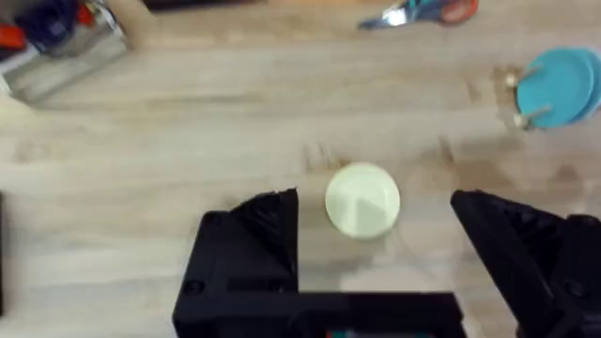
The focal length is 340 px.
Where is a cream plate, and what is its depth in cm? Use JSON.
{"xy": [362, 199], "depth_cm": 52.9}
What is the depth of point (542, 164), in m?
0.555
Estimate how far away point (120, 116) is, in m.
0.532
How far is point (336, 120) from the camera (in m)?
0.548
